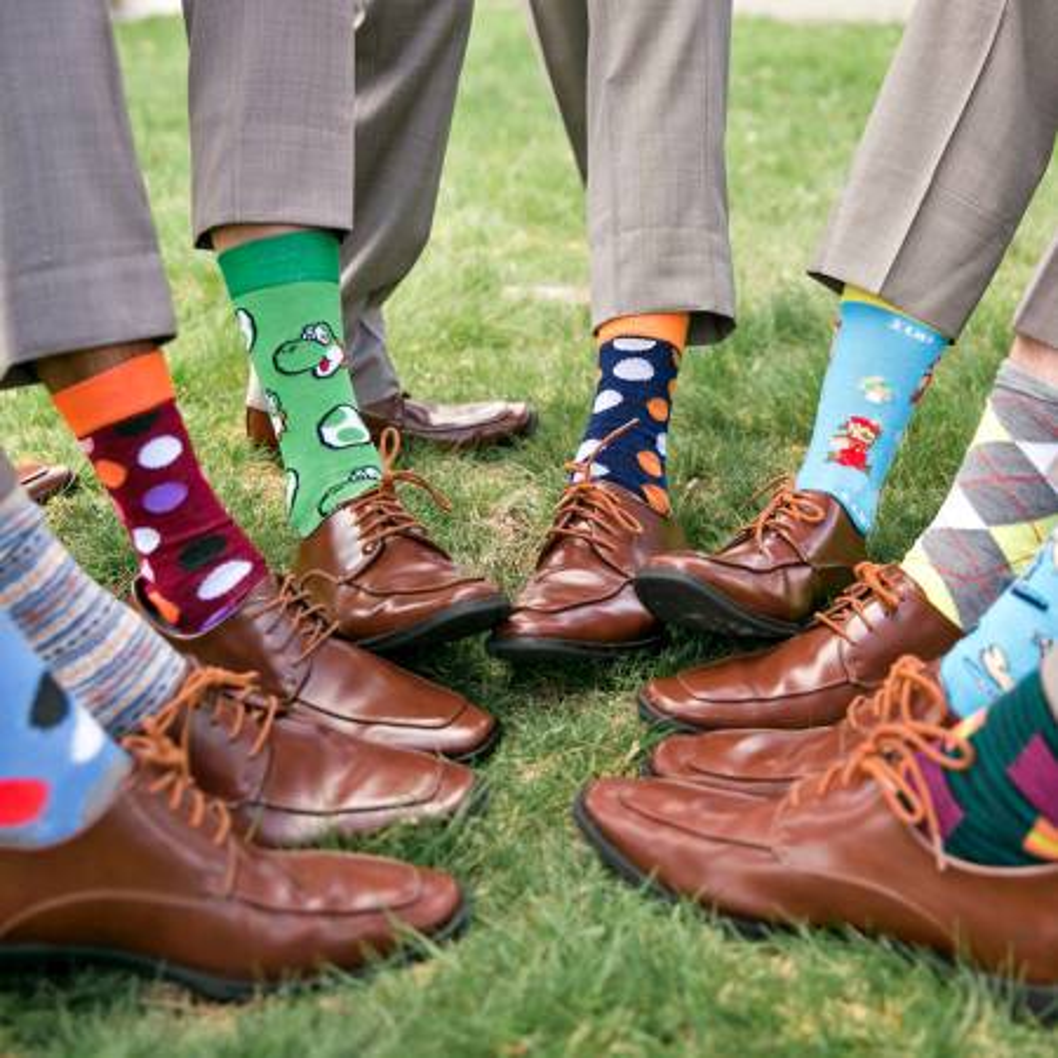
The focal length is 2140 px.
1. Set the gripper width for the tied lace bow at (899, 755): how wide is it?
0.09 m
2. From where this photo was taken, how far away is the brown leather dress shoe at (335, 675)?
1.49 m
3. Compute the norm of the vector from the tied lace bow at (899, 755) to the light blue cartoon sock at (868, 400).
0.39 m
